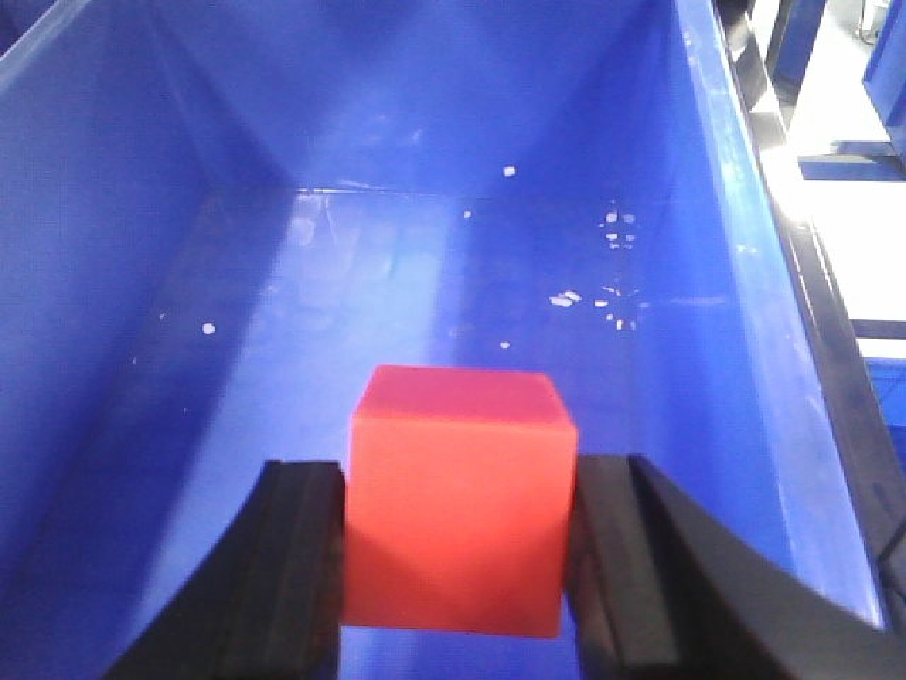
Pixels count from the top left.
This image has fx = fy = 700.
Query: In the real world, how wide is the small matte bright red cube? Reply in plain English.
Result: 3.3 cm wide.
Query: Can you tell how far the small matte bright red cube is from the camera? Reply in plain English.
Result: 10.4 cm from the camera.
